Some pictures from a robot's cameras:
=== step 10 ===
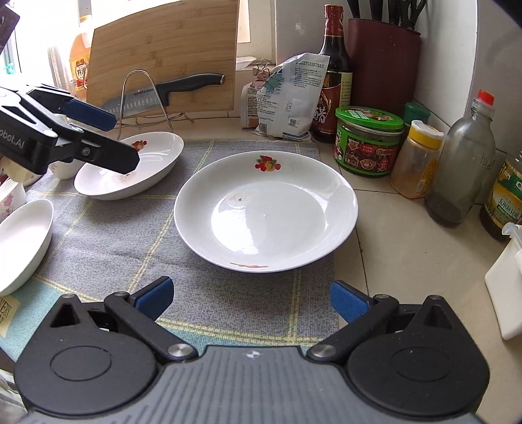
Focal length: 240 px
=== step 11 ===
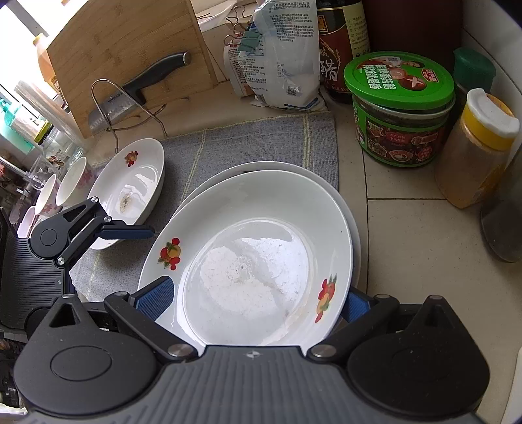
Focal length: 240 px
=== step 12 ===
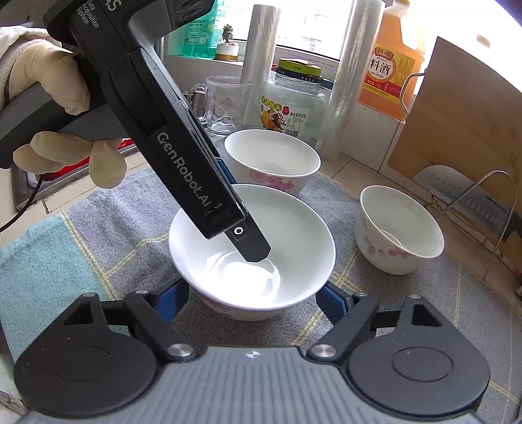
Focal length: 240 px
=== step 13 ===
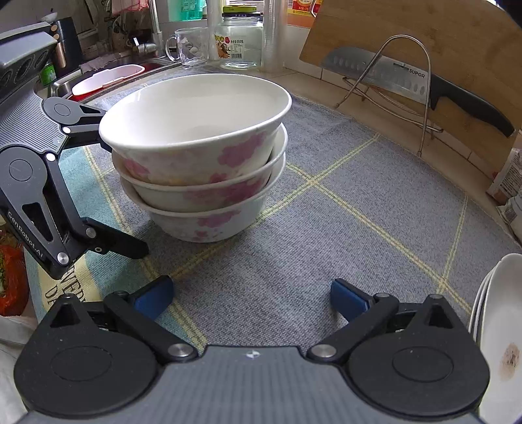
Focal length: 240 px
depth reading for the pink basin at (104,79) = 52.0 centimetres
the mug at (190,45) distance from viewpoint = 41.3 centimetres
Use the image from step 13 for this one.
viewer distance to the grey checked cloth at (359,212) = 19.1 centimetres
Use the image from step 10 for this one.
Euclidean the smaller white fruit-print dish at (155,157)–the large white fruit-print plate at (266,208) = 21.5 centimetres
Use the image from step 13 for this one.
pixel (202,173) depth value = 10.0 centimetres
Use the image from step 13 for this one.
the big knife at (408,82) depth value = 22.5 centimetres
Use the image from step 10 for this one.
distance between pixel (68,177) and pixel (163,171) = 23.2 centimetres
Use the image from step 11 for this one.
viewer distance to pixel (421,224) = 17.0 centimetres
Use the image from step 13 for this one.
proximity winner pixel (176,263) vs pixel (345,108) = pixel (176,263)
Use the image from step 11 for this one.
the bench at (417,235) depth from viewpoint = 16.9 centimetres
